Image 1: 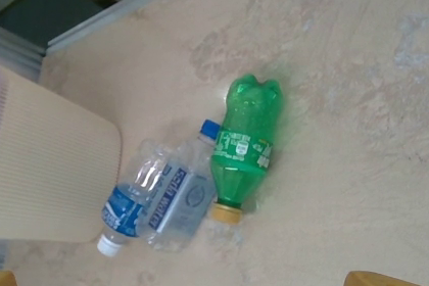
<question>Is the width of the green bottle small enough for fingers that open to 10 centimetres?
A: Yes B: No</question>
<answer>A</answer>
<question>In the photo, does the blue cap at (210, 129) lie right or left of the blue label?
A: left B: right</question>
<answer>B</answer>
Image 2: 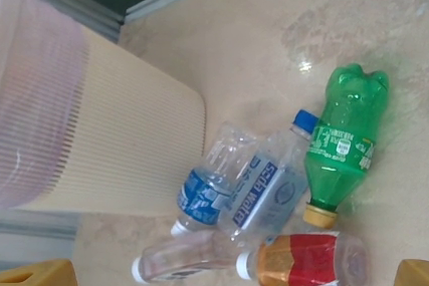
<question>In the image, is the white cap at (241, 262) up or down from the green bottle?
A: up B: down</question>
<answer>B</answer>
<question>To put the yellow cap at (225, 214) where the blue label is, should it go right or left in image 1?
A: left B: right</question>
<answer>A</answer>
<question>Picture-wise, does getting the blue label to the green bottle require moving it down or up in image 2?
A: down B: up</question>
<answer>B</answer>
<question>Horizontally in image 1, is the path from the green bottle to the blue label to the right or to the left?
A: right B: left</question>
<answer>B</answer>
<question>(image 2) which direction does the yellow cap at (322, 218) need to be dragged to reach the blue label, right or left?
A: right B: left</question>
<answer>B</answer>
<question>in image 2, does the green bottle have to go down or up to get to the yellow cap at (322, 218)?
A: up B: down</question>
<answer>B</answer>
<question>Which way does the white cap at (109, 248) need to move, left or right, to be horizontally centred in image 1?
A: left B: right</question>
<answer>B</answer>
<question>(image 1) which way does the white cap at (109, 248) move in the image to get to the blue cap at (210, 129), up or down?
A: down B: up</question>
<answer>B</answer>
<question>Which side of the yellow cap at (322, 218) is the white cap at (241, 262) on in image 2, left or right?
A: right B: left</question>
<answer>B</answer>
